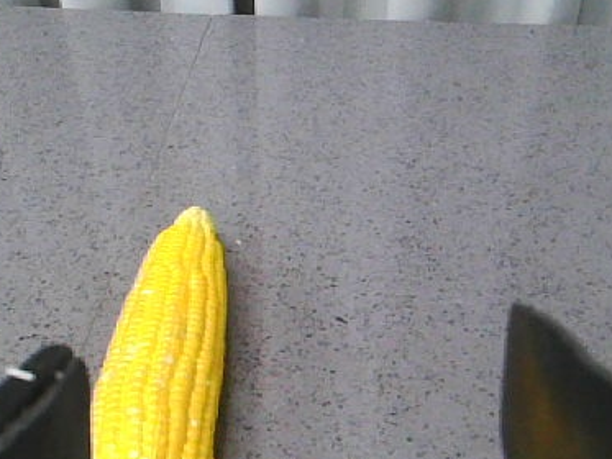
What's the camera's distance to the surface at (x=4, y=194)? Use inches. about 19.0 inches
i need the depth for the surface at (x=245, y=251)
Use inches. about 17.6 inches
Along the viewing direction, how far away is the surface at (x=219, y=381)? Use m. about 0.343 metres
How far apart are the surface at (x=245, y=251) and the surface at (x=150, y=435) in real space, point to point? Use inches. about 6.5 inches
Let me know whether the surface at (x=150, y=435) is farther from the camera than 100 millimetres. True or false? true
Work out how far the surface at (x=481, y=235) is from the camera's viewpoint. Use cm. about 46.1 centimetres
